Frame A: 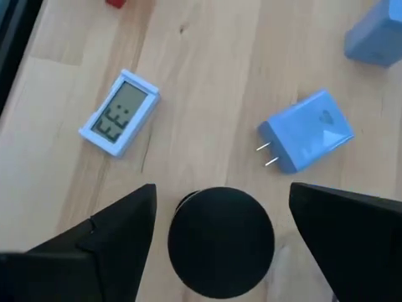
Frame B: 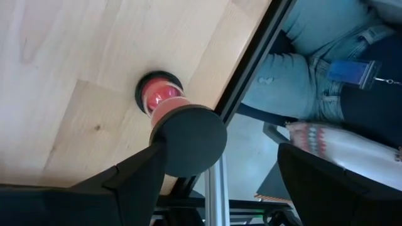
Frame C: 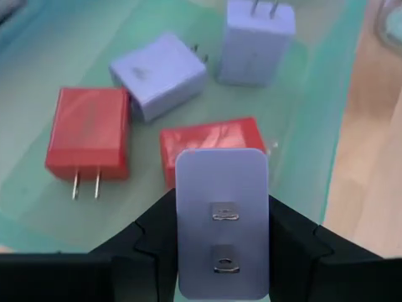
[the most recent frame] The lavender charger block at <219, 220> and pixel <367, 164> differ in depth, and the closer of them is the lavender charger block at <219, 220>.
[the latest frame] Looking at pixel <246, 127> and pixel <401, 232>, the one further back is pixel <401, 232>.
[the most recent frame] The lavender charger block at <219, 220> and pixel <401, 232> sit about 174mm from each other.
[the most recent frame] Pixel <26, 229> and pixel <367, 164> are 240mm apart.
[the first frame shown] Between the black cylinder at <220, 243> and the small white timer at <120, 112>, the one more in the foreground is the black cylinder.
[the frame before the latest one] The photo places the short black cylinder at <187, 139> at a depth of 117mm.
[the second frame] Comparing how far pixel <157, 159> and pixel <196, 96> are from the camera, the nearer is pixel <157, 159>.
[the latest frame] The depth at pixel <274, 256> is 81mm.
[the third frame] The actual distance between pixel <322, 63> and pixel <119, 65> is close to 178mm.
